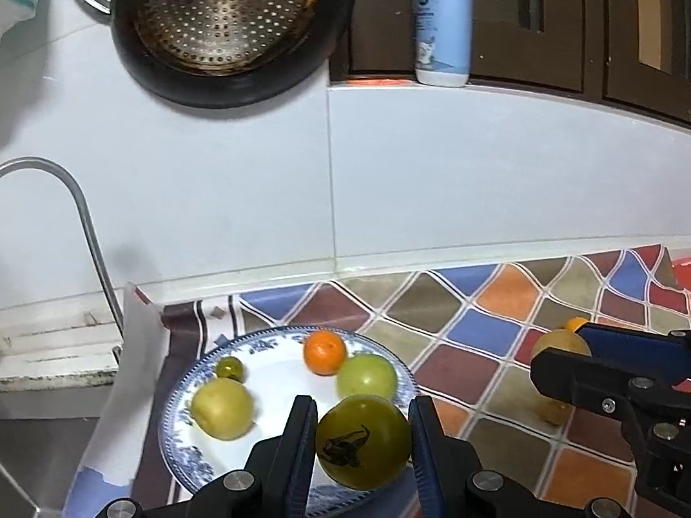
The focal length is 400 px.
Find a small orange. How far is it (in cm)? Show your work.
Pixel: (325, 350)
Endpoints: (324, 330), (324, 375)
Apparent span = 375 - 330 = 45 px
Actual span: about 4.0 cm
Distance from the camera = focal length * actual span / apparent span = 400 * 4.0 / 45 = 35.6 cm
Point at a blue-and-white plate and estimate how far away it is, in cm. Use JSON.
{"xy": [278, 375], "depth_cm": 35.6}
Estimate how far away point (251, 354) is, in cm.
37.6
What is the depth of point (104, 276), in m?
0.294
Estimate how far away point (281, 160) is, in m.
0.369
